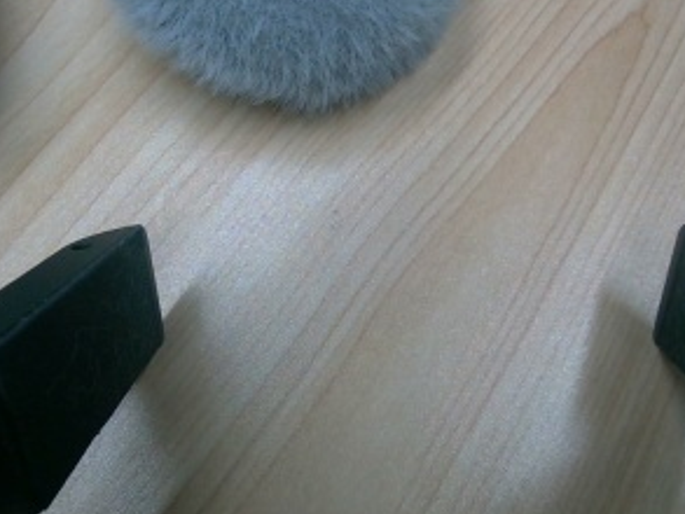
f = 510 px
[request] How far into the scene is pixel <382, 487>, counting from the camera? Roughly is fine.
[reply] 3 inches or so.
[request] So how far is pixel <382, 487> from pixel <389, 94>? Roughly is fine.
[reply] It's about 3 inches.
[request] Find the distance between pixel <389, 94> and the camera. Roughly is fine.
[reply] Somewhere near 5 inches.
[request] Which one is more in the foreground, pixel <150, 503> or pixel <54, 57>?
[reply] pixel <150, 503>
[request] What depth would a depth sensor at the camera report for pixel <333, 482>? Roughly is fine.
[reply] Maybe 3 inches.
